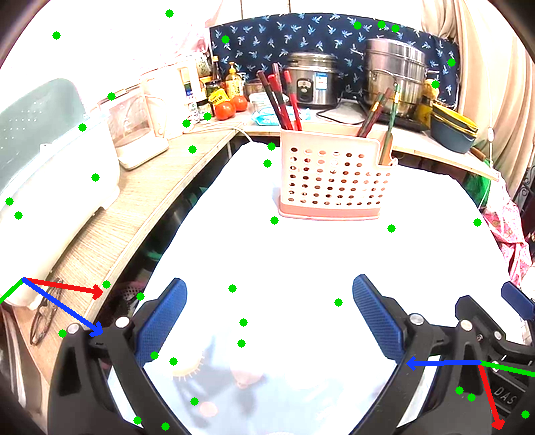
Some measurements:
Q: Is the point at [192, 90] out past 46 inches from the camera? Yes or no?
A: No.
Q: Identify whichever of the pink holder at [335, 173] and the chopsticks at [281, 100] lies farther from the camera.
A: the pink holder
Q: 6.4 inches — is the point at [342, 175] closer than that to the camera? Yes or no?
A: No.
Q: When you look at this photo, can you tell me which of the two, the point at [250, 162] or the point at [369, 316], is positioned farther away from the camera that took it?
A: That's the point at [250, 162].
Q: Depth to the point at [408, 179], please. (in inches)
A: 16.5 inches, roughly.
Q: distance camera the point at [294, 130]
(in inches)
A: 11.6 inches or so.
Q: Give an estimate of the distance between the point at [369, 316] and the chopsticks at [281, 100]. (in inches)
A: About 9.0 inches, straight-line.
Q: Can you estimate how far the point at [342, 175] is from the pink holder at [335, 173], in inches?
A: 0.5 inches or so.
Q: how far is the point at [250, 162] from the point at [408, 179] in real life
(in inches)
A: Best guess: 15.5 inches.
